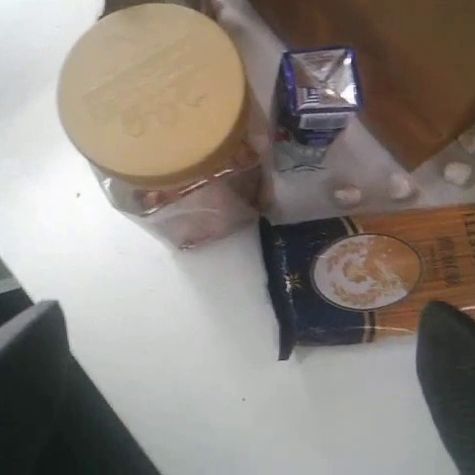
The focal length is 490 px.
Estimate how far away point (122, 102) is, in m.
0.231
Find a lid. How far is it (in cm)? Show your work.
Pixel: (152, 91)
Edge pixels: (57, 95), (245, 95)
Apparent size = 245 - 57 = 188 px
Actual size ≈ 8.9 cm
Depth = focal length × actual size / apparent size = 490 × 8.9 / 188 = 23.2 cm
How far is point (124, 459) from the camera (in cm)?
35.0
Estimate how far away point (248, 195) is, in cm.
30.3
